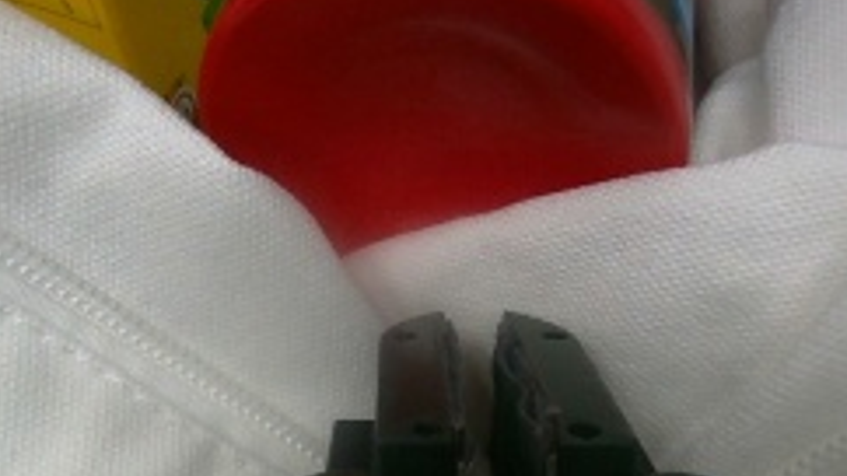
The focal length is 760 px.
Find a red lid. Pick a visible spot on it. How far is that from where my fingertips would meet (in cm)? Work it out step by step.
Where the fingertips would meet: at (454, 393), depth ≈ 11.2 cm
Red lid: at (442, 71), depth ≈ 9.3 cm
Forward = object depth − fingertip depth = 9.3 − 11.2 = -1.9 cm
Right of the fingertips ≈ -0.3 cm
Down from the fingertips ≈ -4.1 cm
Straight-line distance = √(forward² + right² + down²) = √((-1.9)² + (-0.3)² + (-4.1)²) = 4.5 cm
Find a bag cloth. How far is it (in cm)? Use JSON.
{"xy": [5, 309], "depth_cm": 9.8}
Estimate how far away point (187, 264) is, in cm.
10.2
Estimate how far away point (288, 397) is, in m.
0.110
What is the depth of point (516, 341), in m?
0.088
